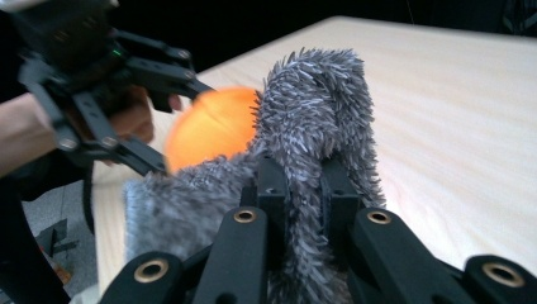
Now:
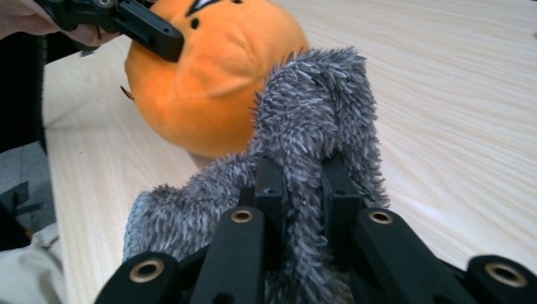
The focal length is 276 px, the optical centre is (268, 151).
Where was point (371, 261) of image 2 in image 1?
on the gripper
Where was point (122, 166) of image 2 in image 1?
hidden
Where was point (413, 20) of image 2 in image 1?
[471, 72]
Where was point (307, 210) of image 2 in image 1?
moved
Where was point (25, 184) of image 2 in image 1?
[65, 221]
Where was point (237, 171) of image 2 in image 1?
moved
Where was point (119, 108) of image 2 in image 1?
hidden
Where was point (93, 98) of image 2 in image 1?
hidden
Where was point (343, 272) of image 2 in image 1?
on the gripper
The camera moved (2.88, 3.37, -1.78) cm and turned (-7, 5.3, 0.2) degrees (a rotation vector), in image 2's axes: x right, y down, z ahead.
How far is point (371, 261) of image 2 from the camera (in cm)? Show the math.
In image 1: it moves with the camera, so can't triangulate
Depth ≈ 5.9 cm
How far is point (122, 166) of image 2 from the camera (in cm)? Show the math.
In image 1: hidden, so can't triangulate
Depth ≈ 26.6 cm
